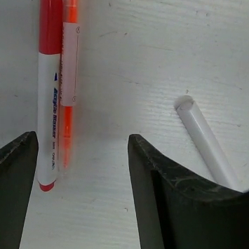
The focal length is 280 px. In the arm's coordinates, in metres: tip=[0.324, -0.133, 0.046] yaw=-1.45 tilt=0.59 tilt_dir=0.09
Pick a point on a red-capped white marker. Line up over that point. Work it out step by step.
Red-capped white marker: at (49, 92)
Where the gripper would land: (82, 121)
Error right in the picture ≈ -0.020 m
Error up in the picture ≈ 0.021 m
Picture right, in the arm's axes = (cos(yaw), sin(yaw)) = (cos(-1.45), sin(-1.45)) = (0.121, -0.993)
Picture up, in the arm's axes = (-sin(yaw), cos(yaw)) = (0.993, 0.121)
Move = error right · picture right + error up · picture up = -0.020 · (0.121, -0.993) + 0.021 · (0.993, 0.121) = (0.018, 0.022) m
Target = tip + move = (0.324, -0.133) + (0.018, 0.022) = (0.342, -0.111) m
Distance to move = √(0.018² + 0.022²) = 0.028 m
Already lined up (within 0.02 m)? 0.028 ≥ 0.02, so no
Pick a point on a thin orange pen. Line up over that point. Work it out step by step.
Thin orange pen: at (72, 43)
Where the gripper would land: (82, 121)
Error right in the picture ≈ -0.005 m
Error up in the picture ≈ 0.050 m
Picture right, in the arm's axes = (cos(yaw), sin(yaw)) = (cos(-1.45), sin(-1.45)) = (0.121, -0.993)
Picture up, in the arm's axes = (-sin(yaw), cos(yaw)) = (0.993, 0.121)
Move = error right · picture right + error up · picture up = -0.005 · (0.121, -0.993) + 0.050 · (0.993, 0.121) = (0.049, 0.011) m
Target = tip + move = (0.324, -0.133) + (0.049, 0.011) = (0.373, -0.122) m
Distance to move = √(0.049² + 0.011²) = 0.050 m
Already lined up (within 0.02 m)? 0.050 ≥ 0.02, so no
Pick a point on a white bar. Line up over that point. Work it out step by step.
White bar: at (205, 141)
Where the gripper would land: (82, 121)
Error right in the picture ≈ 0.082 m
Error up in the picture ≈ -0.013 m
Picture right, in the arm's axes = (cos(yaw), sin(yaw)) = (cos(-1.45), sin(-1.45)) = (0.121, -0.993)
Picture up, in the arm's axes = (-sin(yaw), cos(yaw)) = (0.993, 0.121)
Move = error right · picture right + error up · picture up = 0.082 · (0.121, -0.993) + (-0.013) · (0.993, 0.121) = (-0.003, -0.083) m
Target = tip + move = (0.324, -0.133) + (-0.003, -0.083) = (0.321, -0.216) m
Distance to move = √((-0.003)² + (-0.083)²) = 0.083 m
Already lined up (within 0.02 m)? 0.083 ≥ 0.02, so no
